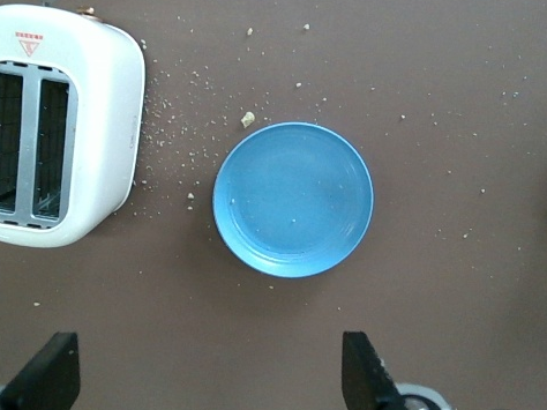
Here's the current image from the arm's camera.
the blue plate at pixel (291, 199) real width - 7.8 inches
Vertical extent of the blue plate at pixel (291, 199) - 0.8 inches
